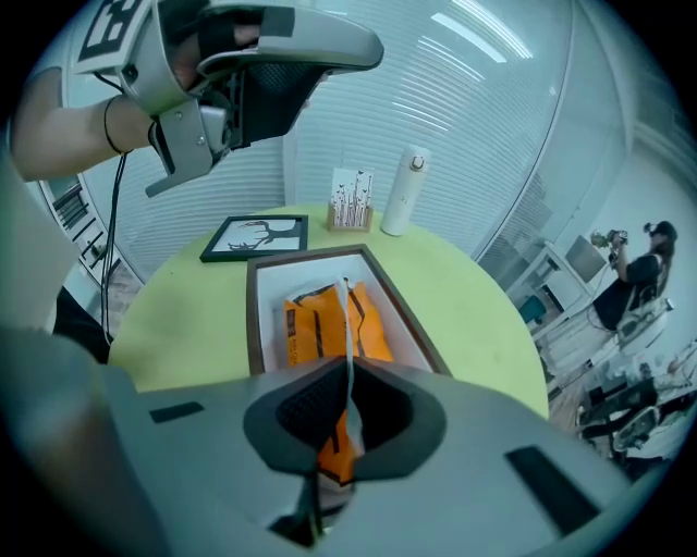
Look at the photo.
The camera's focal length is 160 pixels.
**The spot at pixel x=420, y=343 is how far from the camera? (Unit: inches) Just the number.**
4.4

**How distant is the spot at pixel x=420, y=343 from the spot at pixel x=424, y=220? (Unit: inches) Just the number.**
25.5

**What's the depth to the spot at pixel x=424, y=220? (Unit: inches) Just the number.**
24.9

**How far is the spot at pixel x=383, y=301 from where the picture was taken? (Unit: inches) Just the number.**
5.8

